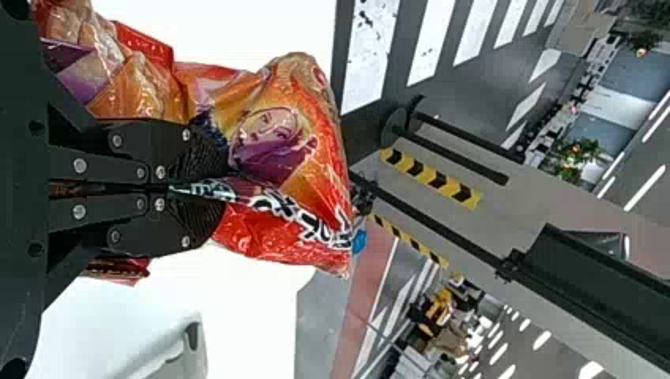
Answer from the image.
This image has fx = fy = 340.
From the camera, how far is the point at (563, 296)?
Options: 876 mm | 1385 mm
1385 mm
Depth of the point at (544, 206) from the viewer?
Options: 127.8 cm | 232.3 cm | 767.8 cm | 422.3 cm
232.3 cm
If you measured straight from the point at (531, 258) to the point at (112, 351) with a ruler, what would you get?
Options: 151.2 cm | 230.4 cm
151.2 cm
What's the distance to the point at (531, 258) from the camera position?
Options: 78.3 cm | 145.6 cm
145.6 cm
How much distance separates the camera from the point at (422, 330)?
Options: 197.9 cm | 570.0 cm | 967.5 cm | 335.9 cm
967.5 cm
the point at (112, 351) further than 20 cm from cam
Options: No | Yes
Yes
